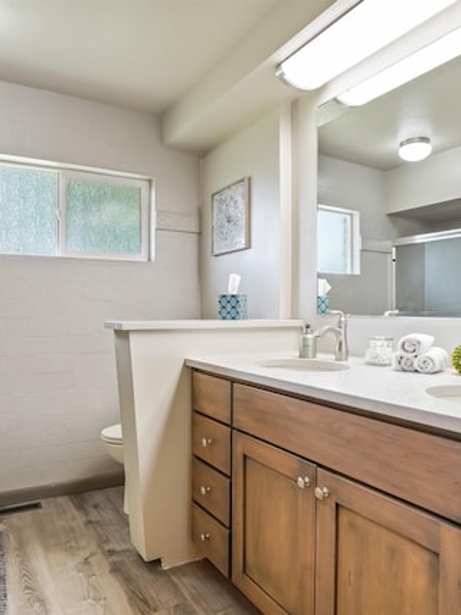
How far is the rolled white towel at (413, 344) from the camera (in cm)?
148.5
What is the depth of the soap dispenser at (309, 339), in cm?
185.1
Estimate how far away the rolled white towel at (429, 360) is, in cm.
142.9
